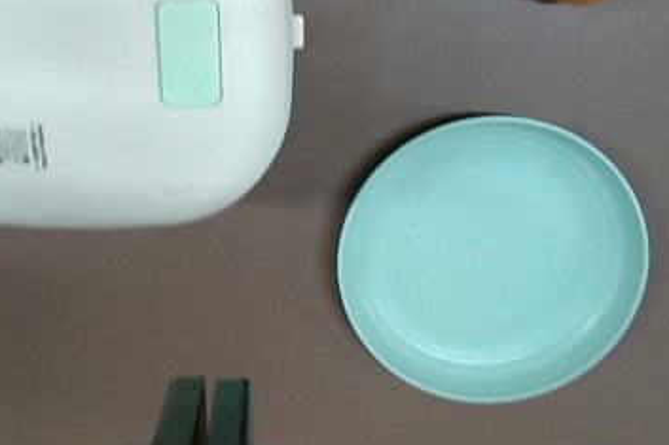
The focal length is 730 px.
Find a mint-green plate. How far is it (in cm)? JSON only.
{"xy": [495, 243], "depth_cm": 48.6}
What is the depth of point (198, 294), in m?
0.520
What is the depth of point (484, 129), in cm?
46.0
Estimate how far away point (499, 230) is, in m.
0.483
